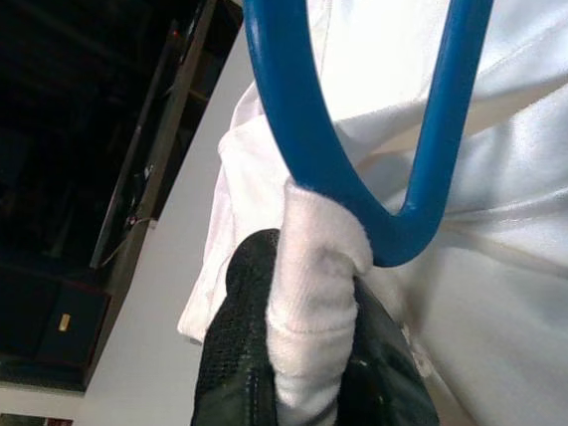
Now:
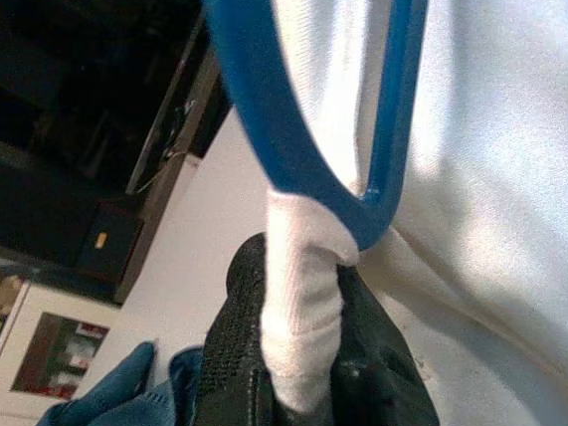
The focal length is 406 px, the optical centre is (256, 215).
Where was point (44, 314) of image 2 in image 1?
[2, 415]
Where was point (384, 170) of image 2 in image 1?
on the gripper
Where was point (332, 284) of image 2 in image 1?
on the gripper
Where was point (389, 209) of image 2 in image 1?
on the gripper
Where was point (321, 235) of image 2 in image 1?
moved
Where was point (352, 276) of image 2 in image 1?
on the gripper
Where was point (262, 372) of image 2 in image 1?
on the gripper
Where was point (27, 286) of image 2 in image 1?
out of view
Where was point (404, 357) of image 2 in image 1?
on the gripper
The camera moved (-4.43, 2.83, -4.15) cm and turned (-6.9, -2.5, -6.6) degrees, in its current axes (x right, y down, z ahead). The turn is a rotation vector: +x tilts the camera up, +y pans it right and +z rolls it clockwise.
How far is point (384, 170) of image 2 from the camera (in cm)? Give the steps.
Same point in image 1: it moves with the camera, so can't triangulate
Depth by eye ≈ 8.6 cm
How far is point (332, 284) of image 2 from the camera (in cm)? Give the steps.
Same point in image 1: it moves with the camera, so can't triangulate
Depth by eye ≈ 6.0 cm
